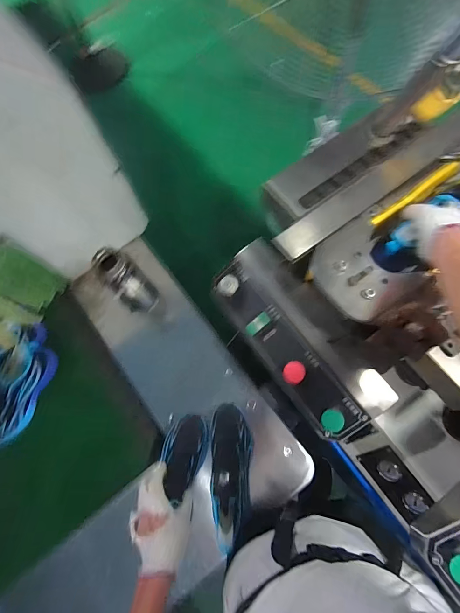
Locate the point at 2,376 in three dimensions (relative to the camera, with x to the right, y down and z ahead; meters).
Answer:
(-0.532, 0.164, 0.741)

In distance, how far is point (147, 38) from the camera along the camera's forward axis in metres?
2.010

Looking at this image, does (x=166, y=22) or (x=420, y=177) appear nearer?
(x=420, y=177)

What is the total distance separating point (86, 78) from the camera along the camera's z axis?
82.49 inches

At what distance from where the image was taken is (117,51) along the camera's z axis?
205.7 cm

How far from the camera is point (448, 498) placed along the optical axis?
0.529 meters

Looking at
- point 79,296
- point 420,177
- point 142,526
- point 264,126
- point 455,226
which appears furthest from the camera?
point 264,126

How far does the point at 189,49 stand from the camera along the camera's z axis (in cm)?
198.7

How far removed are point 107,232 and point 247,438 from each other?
2.120 feet

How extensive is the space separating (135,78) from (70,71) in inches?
15.96

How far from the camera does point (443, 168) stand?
64.5 cm

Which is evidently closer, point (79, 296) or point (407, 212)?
point (407, 212)

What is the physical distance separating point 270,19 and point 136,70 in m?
1.397

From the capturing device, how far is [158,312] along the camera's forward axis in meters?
0.850

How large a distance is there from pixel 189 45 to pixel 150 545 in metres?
2.493

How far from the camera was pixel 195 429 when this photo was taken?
2.302 ft

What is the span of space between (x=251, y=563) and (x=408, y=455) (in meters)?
0.401

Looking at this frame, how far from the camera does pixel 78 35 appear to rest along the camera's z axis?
76.41 inches

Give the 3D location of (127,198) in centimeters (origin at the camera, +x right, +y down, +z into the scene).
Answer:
(-27.5, -28.8, 84.9)

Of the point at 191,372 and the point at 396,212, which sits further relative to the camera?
the point at 191,372

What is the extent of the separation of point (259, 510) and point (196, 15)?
98.09 inches

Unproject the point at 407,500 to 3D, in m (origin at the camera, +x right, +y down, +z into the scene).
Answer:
(0.394, 0.431, 0.705)

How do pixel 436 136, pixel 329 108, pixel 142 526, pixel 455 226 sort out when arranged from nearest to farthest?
pixel 455 226 < pixel 142 526 < pixel 436 136 < pixel 329 108
